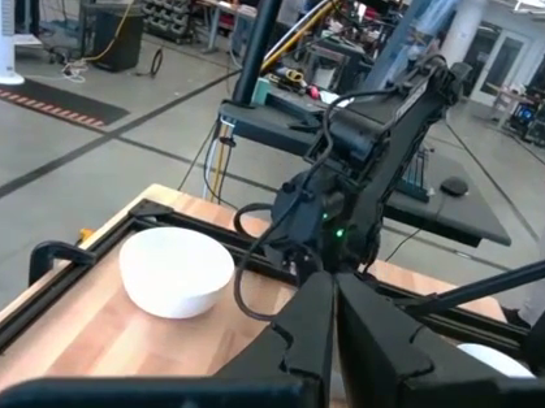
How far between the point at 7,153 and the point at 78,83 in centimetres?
140.9

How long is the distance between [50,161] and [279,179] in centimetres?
141.9

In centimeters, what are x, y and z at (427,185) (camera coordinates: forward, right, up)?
(116.1, 43.4, 5.2)

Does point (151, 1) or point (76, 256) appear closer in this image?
point (76, 256)

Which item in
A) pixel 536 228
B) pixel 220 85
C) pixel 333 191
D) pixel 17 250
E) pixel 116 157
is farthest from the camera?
pixel 220 85

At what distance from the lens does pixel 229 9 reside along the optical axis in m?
5.226

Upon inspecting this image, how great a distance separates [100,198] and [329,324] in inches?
94.42

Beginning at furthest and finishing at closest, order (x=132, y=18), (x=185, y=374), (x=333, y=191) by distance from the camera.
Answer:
(x=132, y=18) > (x=185, y=374) > (x=333, y=191)

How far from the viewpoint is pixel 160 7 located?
16.722ft

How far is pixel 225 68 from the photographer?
5472 mm

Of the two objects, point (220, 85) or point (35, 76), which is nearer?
point (35, 76)

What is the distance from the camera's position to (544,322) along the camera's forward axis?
0.665 m

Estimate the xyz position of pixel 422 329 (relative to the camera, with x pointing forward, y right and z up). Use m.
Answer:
(0.071, 0.026, -0.022)

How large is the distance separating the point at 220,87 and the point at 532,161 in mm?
3748

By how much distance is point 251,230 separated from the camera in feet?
2.679

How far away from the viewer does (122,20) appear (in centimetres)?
406.2

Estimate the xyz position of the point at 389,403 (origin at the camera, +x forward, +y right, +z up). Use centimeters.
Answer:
(6.2, 1.8, -3.0)

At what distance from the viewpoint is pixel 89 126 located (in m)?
3.006

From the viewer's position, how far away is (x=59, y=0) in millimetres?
4051

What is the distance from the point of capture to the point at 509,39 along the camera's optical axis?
4.539 m

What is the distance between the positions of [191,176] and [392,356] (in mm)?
2799

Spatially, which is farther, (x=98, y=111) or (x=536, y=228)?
(x=536, y=228)

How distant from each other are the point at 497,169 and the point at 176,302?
4.834 m
